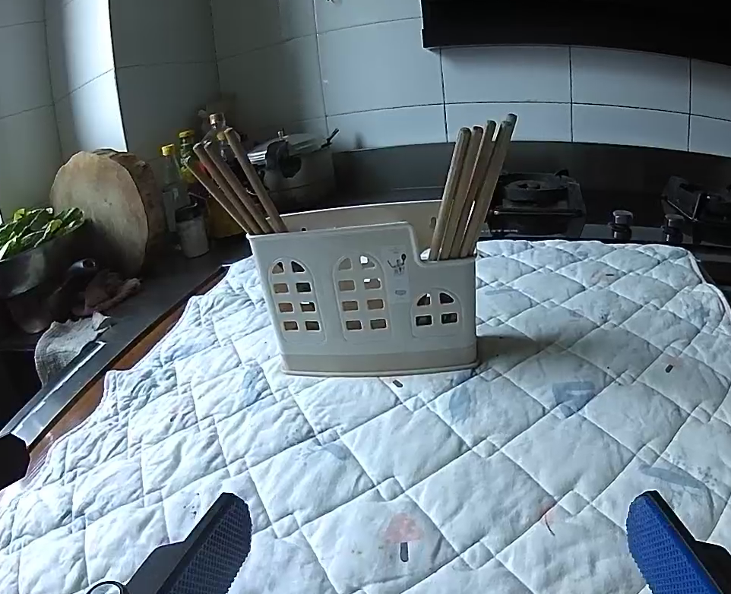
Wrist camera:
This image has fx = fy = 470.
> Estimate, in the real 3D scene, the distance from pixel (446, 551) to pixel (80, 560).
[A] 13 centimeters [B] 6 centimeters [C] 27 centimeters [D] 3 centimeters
C
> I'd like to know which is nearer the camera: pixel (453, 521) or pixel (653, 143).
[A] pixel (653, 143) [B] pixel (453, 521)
B
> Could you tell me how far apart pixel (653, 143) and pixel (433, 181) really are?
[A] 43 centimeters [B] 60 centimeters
B
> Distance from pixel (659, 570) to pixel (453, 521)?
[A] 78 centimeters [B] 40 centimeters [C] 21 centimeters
C
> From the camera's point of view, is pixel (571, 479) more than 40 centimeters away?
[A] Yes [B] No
B
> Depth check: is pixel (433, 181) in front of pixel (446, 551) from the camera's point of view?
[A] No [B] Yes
A
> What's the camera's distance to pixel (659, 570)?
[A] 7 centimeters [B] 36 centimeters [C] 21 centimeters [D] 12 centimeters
A
